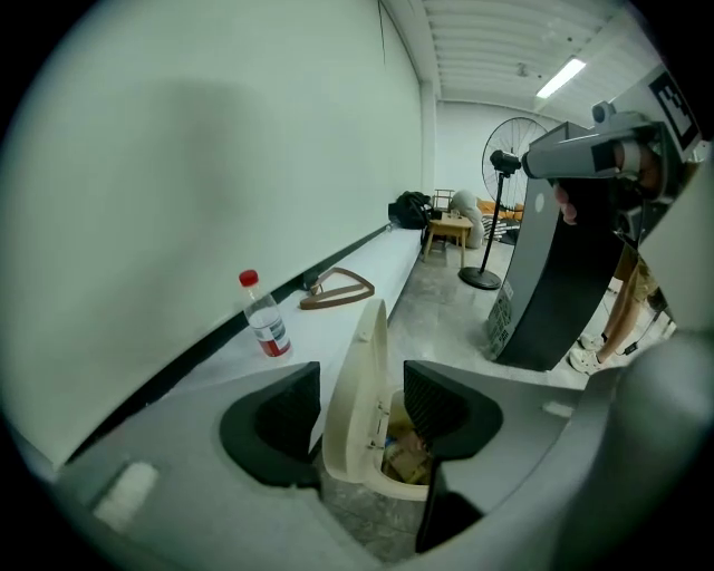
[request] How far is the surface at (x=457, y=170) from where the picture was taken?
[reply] About 2.655 m.
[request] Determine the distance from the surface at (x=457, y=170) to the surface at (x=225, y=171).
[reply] About 3.816 m.
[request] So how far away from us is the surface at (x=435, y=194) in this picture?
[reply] About 2.723 m.
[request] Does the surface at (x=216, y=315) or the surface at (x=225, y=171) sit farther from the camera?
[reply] The surface at (x=216, y=315).
